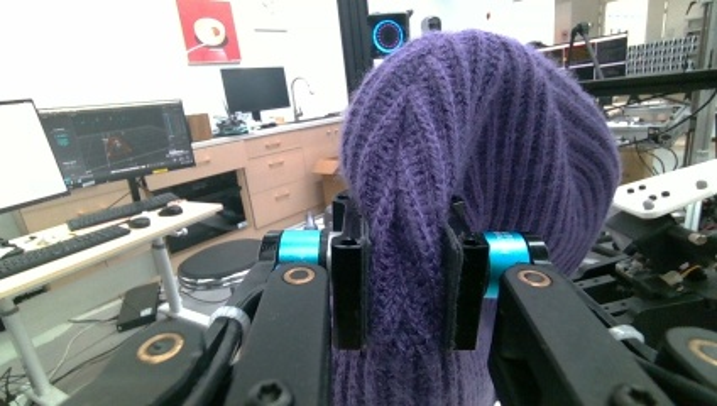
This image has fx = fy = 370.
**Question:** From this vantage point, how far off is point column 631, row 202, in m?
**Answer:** ~0.226m.

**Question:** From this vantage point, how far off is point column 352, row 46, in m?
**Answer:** ~1.204m.

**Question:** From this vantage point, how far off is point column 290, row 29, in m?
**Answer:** ~3.510m.

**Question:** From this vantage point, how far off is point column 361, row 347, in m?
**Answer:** ~0.084m.

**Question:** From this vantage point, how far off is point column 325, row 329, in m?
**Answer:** ~0.059m.

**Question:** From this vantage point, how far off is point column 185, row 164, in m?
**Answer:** ~1.785m.

